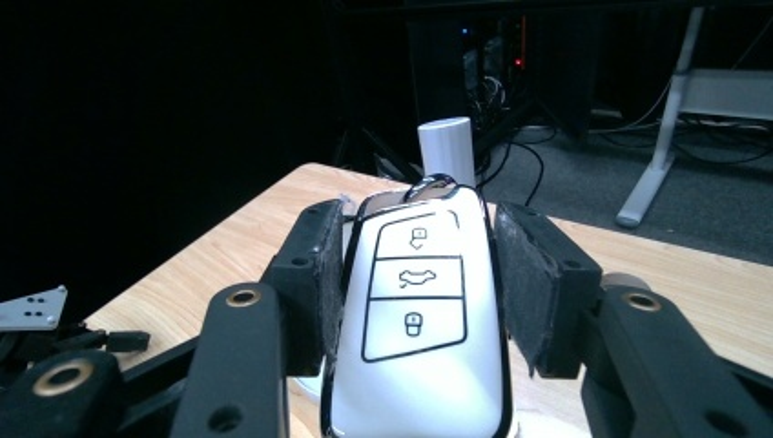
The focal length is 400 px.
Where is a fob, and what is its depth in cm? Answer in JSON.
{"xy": [416, 378], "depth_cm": 8.2}
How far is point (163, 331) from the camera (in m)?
0.473
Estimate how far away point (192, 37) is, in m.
1.096
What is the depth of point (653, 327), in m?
0.062
